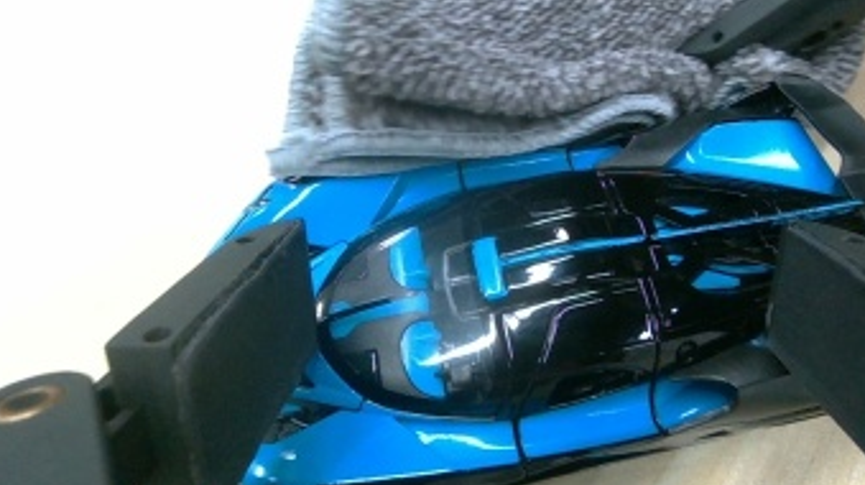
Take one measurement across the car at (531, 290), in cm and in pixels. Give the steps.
Actual size ~ 6.2 cm
Opposite edges: (507, 157), (564, 468)
Size in pixels = sqrt((564 - 507)**2 + (468 - 157)**2) = 316 px
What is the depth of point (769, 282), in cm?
10.4
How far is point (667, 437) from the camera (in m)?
0.096
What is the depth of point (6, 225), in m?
0.133
